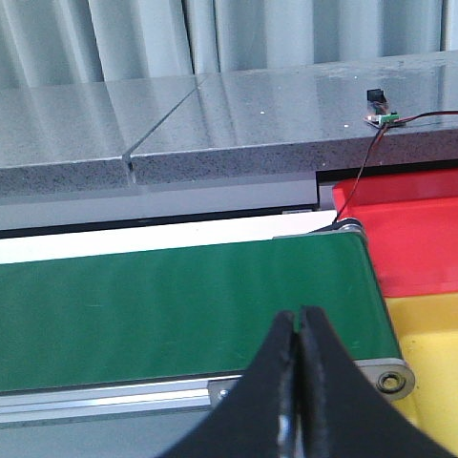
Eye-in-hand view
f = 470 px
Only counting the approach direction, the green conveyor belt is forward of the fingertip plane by 17.9 cm.
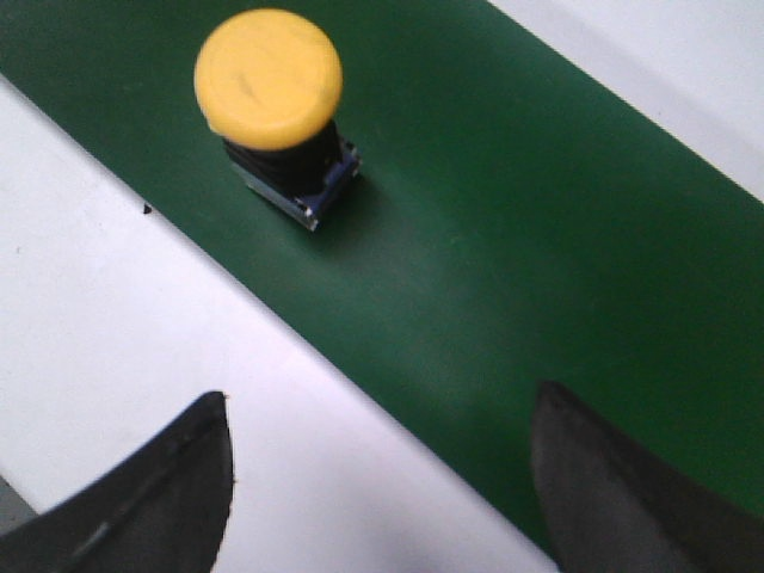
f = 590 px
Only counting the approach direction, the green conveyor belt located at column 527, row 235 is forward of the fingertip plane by 11.3 cm.
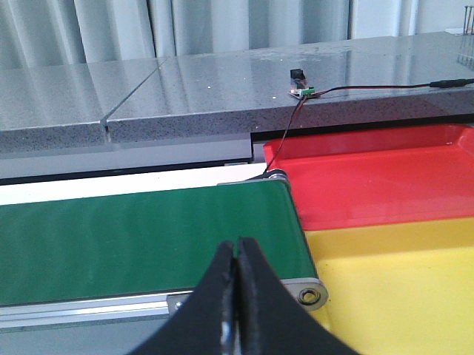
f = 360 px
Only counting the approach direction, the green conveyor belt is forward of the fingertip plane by 17.7 cm.
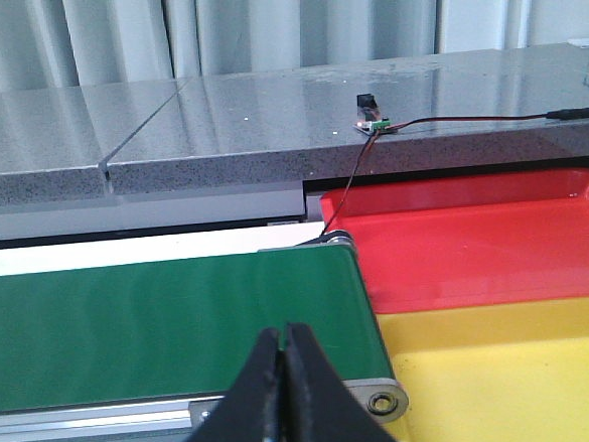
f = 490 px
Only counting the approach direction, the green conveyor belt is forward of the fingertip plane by 17.7 cm.
